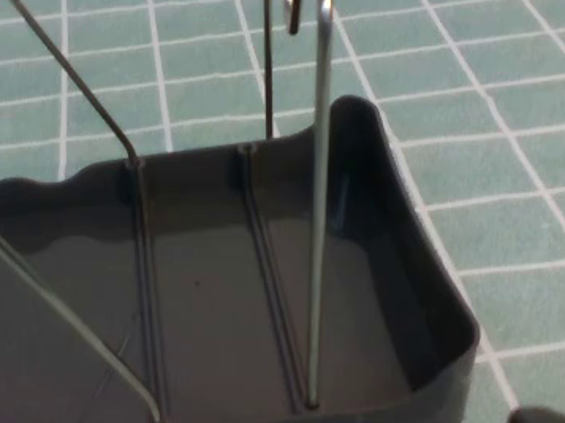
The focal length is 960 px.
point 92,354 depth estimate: 0.339 m
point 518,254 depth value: 0.383 m
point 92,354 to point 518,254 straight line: 0.168 m
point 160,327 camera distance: 0.351 m
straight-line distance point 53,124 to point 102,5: 0.115 m
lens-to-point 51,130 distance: 0.449 m
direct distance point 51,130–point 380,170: 0.162 m
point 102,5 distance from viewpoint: 0.539 m
